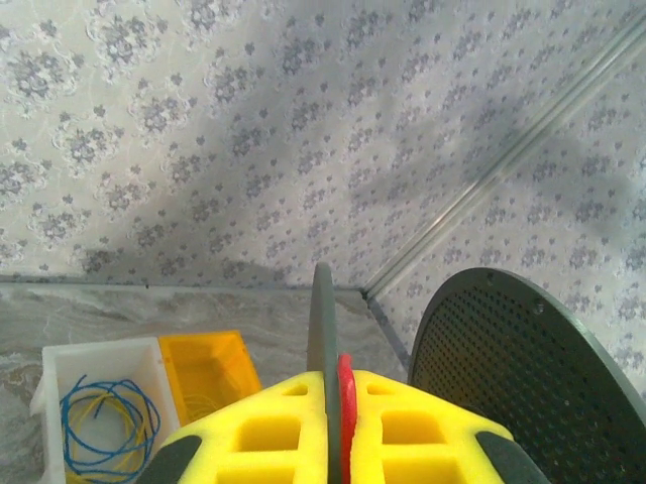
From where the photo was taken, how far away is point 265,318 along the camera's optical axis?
74.8 centimetres

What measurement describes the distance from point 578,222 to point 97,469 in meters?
0.83

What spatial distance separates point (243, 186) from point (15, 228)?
28.7 centimetres

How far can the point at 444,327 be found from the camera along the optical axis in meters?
0.20

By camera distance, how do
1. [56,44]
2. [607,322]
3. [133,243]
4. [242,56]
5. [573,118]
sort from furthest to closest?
[573,118] → [607,322] → [133,243] → [242,56] → [56,44]

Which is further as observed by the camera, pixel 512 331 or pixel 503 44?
pixel 503 44

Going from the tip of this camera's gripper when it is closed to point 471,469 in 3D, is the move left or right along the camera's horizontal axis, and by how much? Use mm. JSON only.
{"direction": "right", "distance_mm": 19}

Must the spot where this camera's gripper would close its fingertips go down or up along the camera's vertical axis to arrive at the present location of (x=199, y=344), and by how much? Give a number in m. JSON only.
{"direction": "down", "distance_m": 0.105}

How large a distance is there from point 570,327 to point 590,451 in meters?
0.03

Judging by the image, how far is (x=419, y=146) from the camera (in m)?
0.70

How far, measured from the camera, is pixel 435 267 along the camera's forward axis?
0.94 meters

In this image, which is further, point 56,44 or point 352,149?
point 352,149

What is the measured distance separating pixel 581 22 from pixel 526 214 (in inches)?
13.59

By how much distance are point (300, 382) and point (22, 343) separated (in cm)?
54.3

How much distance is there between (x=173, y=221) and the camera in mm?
580

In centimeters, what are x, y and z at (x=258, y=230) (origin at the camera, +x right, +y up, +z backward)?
(-11.9, 2.1, -68.3)

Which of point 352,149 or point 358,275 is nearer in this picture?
point 352,149

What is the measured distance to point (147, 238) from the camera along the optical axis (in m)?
0.58

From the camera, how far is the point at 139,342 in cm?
48.0

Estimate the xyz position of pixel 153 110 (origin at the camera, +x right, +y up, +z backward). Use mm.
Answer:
(-196, 149, -443)

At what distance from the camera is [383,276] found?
1.02 m

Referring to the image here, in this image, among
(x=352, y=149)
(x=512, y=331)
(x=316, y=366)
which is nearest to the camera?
(x=316, y=366)

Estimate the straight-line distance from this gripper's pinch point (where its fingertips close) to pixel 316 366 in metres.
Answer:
0.008

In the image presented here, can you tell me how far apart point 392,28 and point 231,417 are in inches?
21.02

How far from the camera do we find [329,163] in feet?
2.09

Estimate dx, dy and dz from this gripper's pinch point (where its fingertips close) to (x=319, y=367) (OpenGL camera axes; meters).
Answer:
(-0.003, 0.005, -0.001)

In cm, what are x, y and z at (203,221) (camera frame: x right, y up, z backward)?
(-19.1, 3.3, -60.8)
